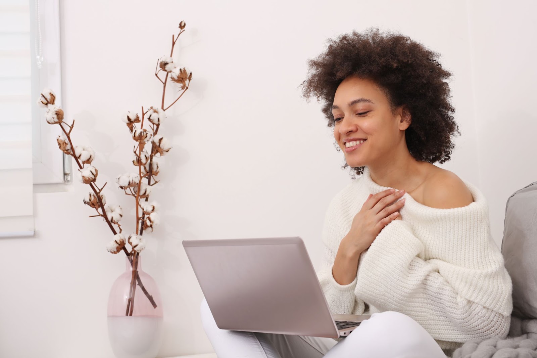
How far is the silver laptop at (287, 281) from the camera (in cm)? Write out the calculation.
Opposite edges: (183, 241), (369, 317)
True span ≈ 39.0 cm
Span in the image = sqrt((369 - 183)^2 + (317 - 241)^2) = 201 px
Focal length ≈ 520 px
Distance from the camera = focal length * true span / span in the image = 520 * 39.0 / 201 = 100.9 cm
